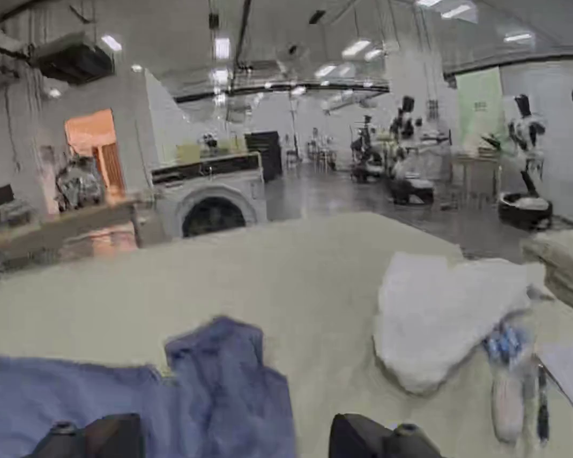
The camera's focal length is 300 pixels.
Report the point-to-point distance between pixel <44, 117> and pixel <468, 131>. Answer in centimeters. No need to be exact. Write numbers in words. -> Seven hundred ninety-eight centimetres.
Need depth of pixel <412, 102> from the camera. Answer in centimeters. No need to be exact. Write numbers in words. -> Four hundred centimetres.
Tell me how far into the scene pixel <198, 380> sits, measured from the camera. Answer in centimeters. No need to be exact. Write numbers in words. -> Thirty-five centimetres.
Distance of pixel <68, 84> from the lens (centimeters)? No need to be exact. Write numbers in words. -> Four hundred ninety-seven centimetres.
What's the depth of pixel <468, 131> in this frame (centimeters)? No need to be exact. Write numbers in words. -> Four hundred thirty-seven centimetres.
what is distance of pixel <124, 70> to the camera
Answer in centimeters. No need to be exact. Write numbers in words. -> Five hundred thirty-three centimetres.
